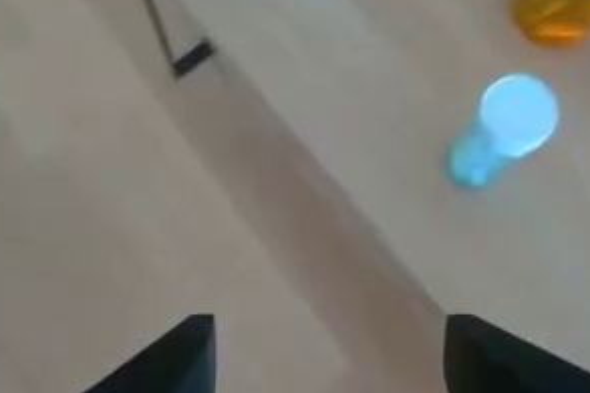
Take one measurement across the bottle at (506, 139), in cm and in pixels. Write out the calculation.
True span ≈ 2.2 cm
Edge pixels: (478, 111), (524, 157)
Span in the image = sqrt((524 - 478)^2 + (157 - 111)^2) = 65 px
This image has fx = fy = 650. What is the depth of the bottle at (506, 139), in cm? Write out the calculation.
Distance = focal length * true span / span in the image = 650 * 2.2 / 65 = 22.0 cm
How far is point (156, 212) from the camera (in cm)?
43.4
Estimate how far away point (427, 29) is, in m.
0.291
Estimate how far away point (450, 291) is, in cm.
27.0
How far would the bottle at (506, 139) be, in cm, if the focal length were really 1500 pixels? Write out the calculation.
Distance = focal length * true span / span in the image = 1500 * 2.2 / 65 = 50.8 cm
